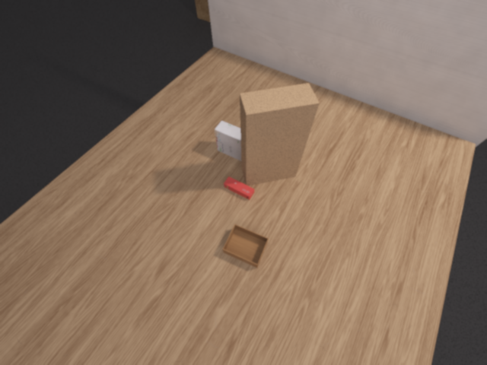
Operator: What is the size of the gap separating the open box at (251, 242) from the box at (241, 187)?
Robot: 8.4 centimetres
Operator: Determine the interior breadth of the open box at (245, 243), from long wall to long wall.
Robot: 6.1 centimetres
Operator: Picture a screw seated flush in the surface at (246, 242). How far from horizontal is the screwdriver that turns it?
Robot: 90 degrees
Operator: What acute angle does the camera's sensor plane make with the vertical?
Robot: 59 degrees
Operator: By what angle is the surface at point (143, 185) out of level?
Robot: 0 degrees
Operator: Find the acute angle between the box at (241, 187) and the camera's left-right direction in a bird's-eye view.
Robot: 30 degrees
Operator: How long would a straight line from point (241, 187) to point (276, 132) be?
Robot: 19.0 centimetres
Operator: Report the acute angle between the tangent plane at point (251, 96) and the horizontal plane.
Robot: 0 degrees
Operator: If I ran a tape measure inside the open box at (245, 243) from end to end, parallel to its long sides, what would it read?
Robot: 8.1 centimetres
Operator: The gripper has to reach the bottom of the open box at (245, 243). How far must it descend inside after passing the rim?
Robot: 2.7 centimetres
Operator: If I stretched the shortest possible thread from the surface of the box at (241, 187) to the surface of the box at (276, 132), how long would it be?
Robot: 0.6 centimetres
